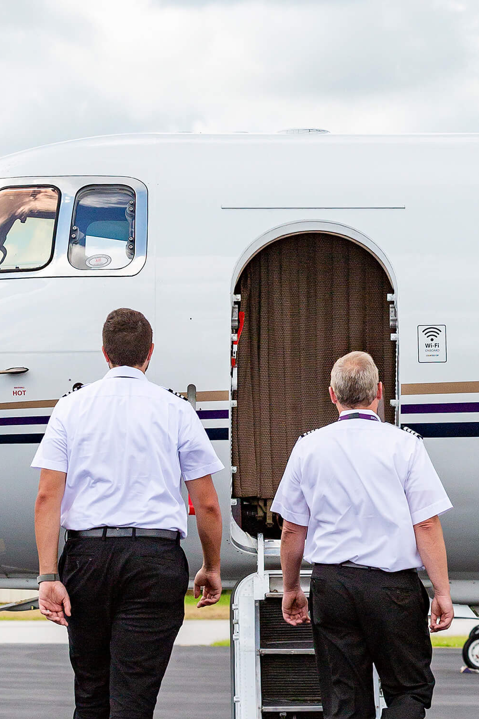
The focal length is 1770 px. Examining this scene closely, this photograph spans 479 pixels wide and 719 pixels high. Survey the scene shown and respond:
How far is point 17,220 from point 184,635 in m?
32.4

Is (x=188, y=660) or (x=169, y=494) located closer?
(x=169, y=494)

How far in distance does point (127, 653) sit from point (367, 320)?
10.9 ft

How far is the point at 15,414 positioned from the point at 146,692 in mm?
2101

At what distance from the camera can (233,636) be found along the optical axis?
30.5 ft

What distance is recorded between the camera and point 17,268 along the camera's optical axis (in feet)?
32.8

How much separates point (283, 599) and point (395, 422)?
1.58 meters

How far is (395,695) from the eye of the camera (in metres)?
8.44

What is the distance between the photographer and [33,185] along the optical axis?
10166 mm

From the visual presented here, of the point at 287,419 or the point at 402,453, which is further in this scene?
the point at 287,419

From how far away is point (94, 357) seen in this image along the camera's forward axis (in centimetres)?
980

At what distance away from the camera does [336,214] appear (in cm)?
996

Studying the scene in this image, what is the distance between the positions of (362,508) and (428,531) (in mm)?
333

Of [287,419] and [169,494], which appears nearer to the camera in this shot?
[169,494]

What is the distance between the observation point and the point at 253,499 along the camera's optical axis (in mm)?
10629

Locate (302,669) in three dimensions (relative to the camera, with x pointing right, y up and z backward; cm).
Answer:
(34, -167, -986)

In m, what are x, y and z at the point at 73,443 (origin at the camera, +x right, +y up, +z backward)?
(-0.78, -0.39, -8.47)

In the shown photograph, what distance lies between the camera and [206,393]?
386 inches

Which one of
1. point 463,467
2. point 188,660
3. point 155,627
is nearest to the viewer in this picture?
point 155,627

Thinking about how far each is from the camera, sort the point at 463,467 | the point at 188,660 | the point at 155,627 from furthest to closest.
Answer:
the point at 188,660
the point at 463,467
the point at 155,627

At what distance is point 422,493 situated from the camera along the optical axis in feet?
27.7

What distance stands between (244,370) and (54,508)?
2.74m

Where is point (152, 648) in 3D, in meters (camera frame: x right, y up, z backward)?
(-0.40, -1.31, -8.32)
